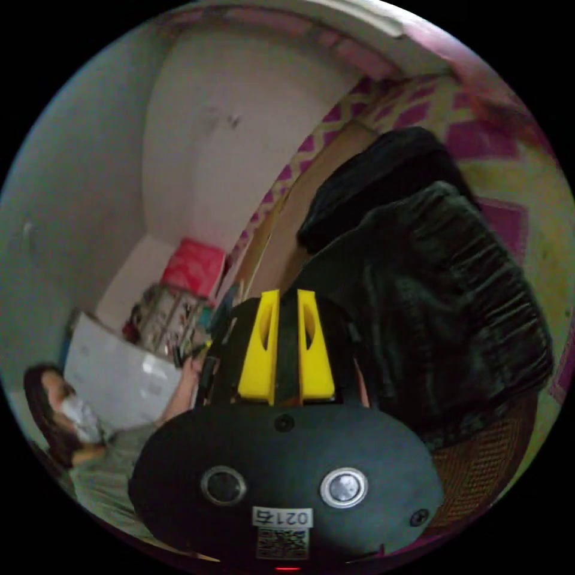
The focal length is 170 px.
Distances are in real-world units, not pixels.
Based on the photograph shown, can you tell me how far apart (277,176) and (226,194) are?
75.6 centimetres

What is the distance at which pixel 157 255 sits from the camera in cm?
269.4

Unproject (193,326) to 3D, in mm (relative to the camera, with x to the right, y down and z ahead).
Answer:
(-1693, 629, 2717)

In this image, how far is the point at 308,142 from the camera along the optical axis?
1292mm

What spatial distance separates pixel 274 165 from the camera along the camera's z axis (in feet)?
5.19

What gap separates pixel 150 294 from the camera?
2.42 metres

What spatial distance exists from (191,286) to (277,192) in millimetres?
2002

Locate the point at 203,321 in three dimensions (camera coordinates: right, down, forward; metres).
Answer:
(-1.513, 0.538, 2.805)

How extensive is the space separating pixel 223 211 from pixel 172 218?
3.522ft

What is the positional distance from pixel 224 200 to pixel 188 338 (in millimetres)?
2297

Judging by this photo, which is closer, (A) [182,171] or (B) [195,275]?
(A) [182,171]

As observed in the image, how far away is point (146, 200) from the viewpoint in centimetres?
209.7

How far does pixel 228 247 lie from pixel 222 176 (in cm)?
126.2

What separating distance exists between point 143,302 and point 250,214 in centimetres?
235.1

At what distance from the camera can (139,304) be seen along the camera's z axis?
2.28 meters

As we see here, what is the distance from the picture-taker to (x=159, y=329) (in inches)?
95.89

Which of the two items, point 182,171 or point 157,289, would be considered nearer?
point 182,171

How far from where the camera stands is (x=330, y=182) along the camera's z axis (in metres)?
0.43

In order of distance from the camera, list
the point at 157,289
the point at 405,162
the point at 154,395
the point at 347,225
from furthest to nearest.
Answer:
the point at 157,289 > the point at 154,395 > the point at 347,225 > the point at 405,162

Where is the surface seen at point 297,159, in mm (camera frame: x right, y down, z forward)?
(92, -1360, 1463)

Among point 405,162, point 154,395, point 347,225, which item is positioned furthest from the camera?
point 154,395

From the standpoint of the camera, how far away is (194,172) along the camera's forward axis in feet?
5.59

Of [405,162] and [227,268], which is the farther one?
[227,268]
